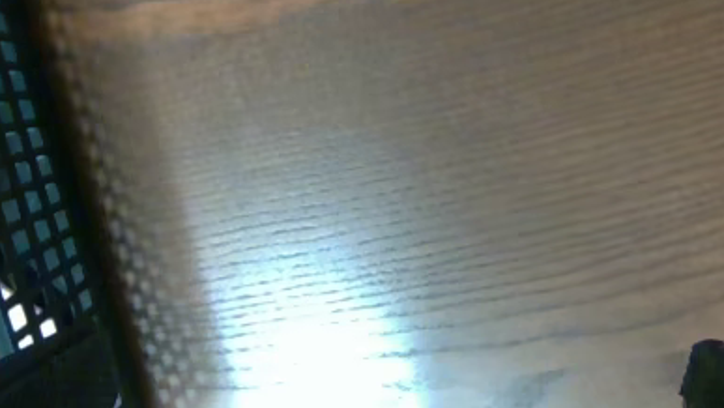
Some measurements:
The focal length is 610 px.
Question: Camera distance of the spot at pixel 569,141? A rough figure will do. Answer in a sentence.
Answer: The distance from the camera to the spot at pixel 569,141 is 10 in.

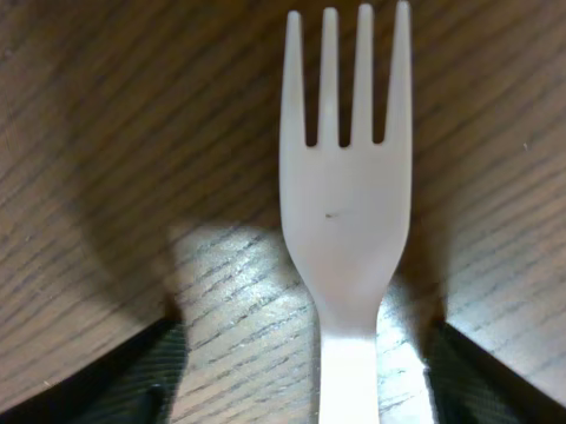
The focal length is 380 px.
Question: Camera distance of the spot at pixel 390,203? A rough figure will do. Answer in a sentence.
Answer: The distance from the camera to the spot at pixel 390,203 is 3 in.

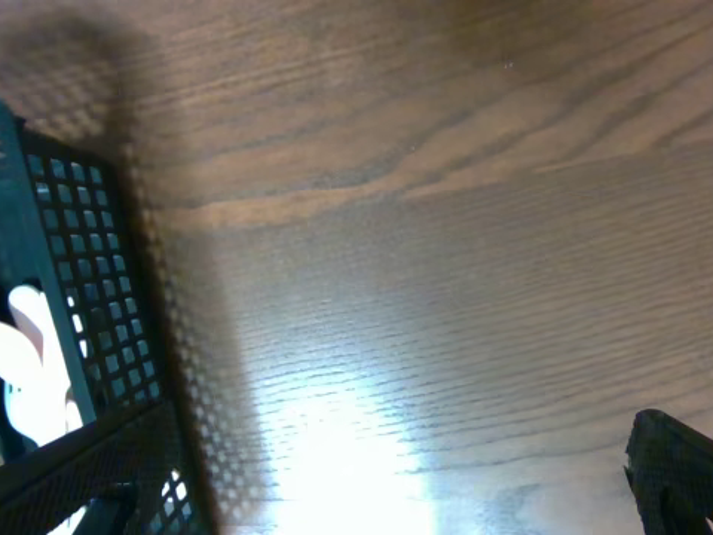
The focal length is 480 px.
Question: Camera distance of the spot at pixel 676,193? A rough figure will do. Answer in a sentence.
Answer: The distance from the camera to the spot at pixel 676,193 is 10 in.

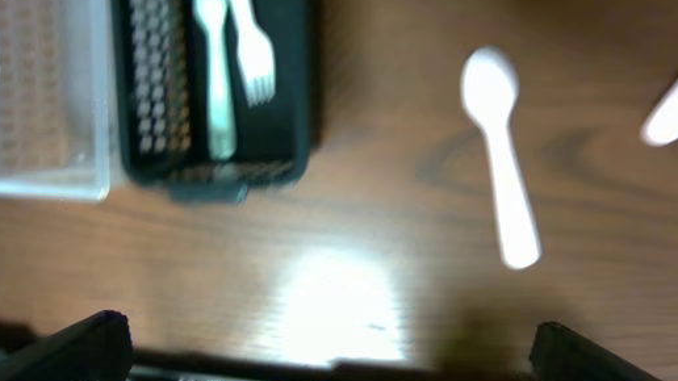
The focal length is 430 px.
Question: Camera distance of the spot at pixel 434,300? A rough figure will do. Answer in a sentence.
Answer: The distance from the camera to the spot at pixel 434,300 is 13 in.

